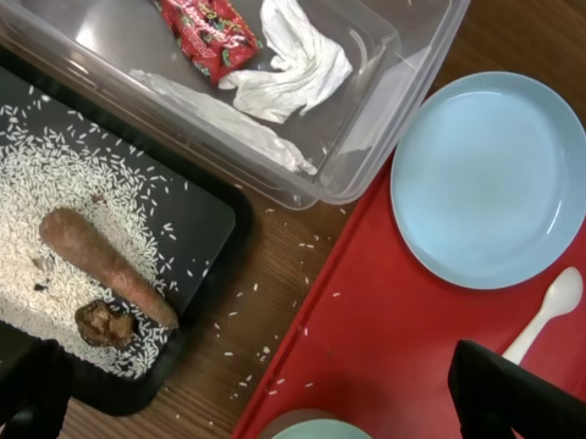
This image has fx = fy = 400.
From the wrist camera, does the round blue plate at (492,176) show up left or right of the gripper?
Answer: Right
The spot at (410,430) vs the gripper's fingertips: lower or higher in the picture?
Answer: Lower
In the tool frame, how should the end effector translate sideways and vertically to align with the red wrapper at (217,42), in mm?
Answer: Left by 34 mm, up by 62 mm
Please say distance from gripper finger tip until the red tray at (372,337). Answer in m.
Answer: Approximately 0.279 m
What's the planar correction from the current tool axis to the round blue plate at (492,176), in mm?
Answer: Right by 211 mm, down by 49 mm
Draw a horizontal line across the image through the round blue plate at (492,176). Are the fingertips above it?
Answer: No
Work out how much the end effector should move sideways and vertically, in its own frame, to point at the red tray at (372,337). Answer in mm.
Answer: Right by 98 mm, down by 172 mm
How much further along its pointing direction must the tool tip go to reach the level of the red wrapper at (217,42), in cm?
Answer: Approximately 27.0 cm
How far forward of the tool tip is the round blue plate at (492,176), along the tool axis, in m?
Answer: Approximately 0.270 m
